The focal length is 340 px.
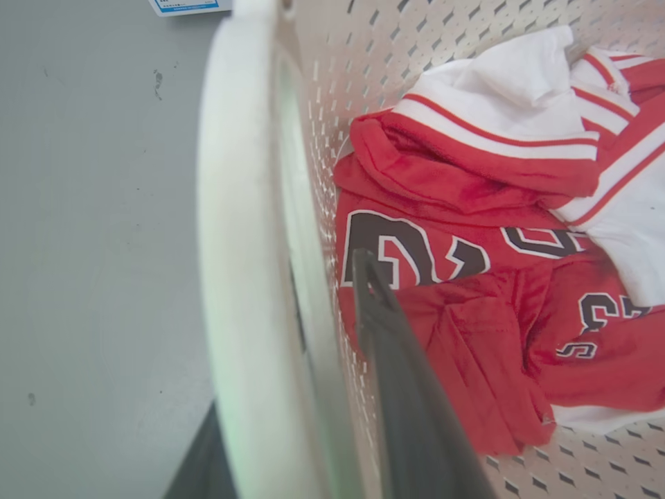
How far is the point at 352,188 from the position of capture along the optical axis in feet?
0.733

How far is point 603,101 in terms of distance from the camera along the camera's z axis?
0.183 m

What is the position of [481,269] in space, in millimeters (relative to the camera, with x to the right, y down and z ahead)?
(89, 12, 202)

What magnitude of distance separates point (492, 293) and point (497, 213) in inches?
1.94

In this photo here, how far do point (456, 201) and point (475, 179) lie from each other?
1.8 cm

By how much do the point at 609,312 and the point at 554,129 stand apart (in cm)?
11.2

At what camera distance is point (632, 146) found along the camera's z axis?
181 mm

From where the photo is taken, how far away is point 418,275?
20.2cm

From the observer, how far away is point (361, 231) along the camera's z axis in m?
0.213

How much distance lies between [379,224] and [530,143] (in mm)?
99

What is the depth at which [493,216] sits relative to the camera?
0.206 m

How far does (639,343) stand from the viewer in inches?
7.31

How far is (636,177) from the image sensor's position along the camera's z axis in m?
0.183

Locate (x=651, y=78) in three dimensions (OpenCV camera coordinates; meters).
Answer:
(0.193, -0.103, 0.188)

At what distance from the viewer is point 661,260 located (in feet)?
0.616

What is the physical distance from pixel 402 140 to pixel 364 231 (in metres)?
0.063

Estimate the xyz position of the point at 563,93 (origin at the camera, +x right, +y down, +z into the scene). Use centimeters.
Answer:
(13.2, -8.9, 18.4)

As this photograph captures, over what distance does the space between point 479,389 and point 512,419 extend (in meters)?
0.027
